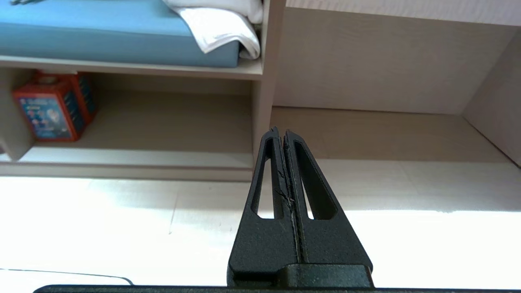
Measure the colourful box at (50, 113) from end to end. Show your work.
Actual size ≈ 21.0 cm
Endpoints: (39, 79), (59, 140)
Size in the image = √((59 − 39)² + (140 − 79)²) = 64 px
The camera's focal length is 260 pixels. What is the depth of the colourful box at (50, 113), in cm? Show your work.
Depth = focal length × actual size / size in the image = 260 × 21.0 / 64 = 85.3 cm
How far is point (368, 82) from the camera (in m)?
1.293
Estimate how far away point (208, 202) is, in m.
0.876
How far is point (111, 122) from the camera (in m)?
1.022
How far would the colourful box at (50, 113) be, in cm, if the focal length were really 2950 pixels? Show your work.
Depth = focal length × actual size / size in the image = 2950 × 21.0 / 64 = 968.0 cm
